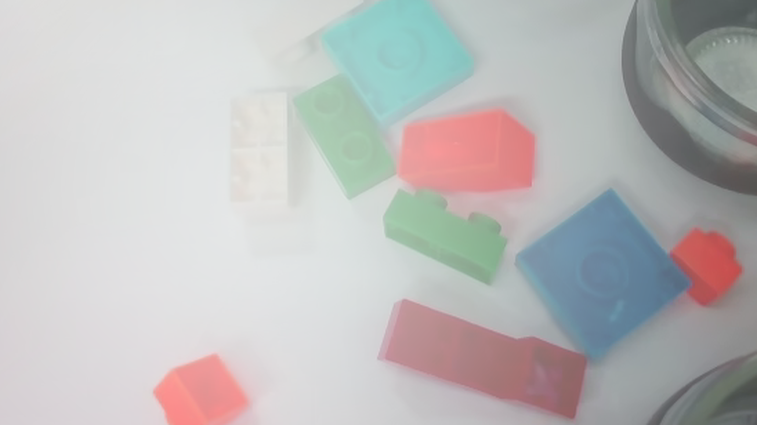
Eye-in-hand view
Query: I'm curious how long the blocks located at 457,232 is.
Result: Roughly 1.2 inches
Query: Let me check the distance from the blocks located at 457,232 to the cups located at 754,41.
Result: Roughly 4.1 inches
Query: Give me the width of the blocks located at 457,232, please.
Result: Roughly 0.5 inches
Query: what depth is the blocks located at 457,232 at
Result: Roughly 8.4 inches
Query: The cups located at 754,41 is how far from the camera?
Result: Roughly 9.5 inches
